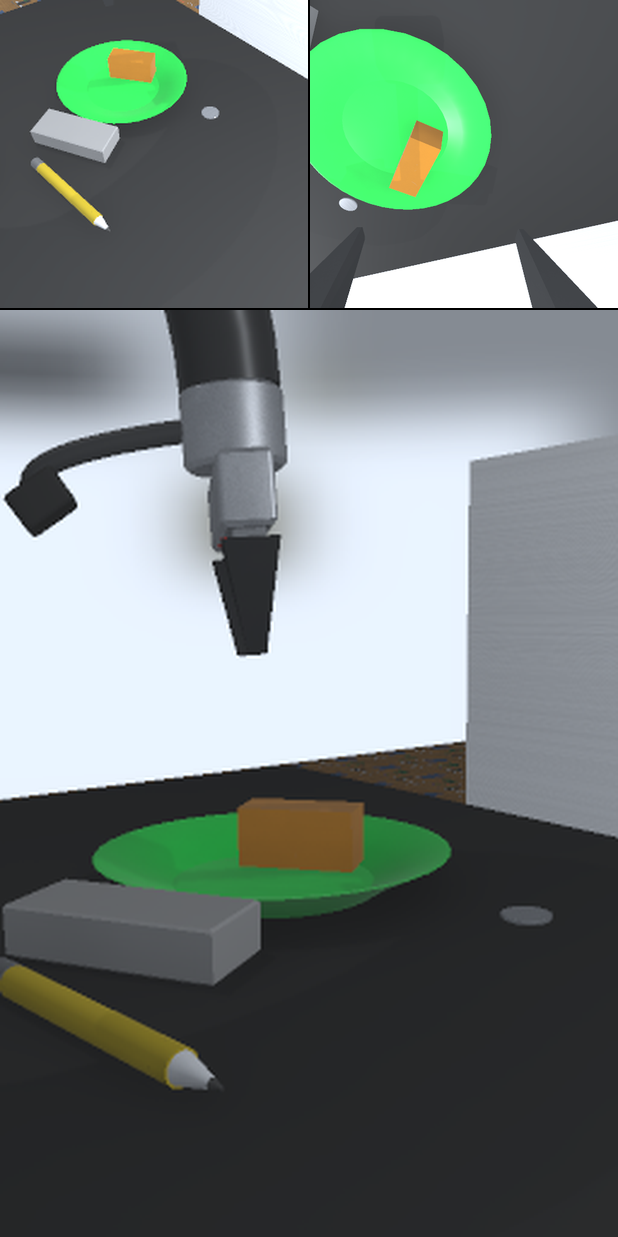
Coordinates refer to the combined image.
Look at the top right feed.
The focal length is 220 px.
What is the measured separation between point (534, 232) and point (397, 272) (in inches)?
22.49

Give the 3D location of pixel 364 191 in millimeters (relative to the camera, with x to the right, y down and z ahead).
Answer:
(-124, 47, 260)

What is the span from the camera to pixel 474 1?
0.562 feet

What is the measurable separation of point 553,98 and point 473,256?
56.6cm

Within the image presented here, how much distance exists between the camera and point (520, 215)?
0.314m

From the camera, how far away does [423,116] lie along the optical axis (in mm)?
220

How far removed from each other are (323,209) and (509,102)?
299 mm

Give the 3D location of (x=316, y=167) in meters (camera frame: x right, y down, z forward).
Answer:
(-0.167, 0.015, 0.232)

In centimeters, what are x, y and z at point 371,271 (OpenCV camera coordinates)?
(-18.0, 22.8, 40.4)

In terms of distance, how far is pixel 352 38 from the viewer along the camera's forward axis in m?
0.163

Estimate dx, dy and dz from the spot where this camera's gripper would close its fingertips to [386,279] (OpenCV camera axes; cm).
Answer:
(-24.8, 37.3, 57.5)

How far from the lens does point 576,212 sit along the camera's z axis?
1.024 ft

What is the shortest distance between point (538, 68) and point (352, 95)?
0.587ft

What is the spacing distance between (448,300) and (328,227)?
41.2 centimetres

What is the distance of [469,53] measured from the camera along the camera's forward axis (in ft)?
0.631

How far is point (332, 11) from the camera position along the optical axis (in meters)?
0.170

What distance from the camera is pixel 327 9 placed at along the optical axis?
6.64 inches

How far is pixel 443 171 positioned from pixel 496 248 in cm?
48.1

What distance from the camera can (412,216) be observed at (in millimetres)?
314
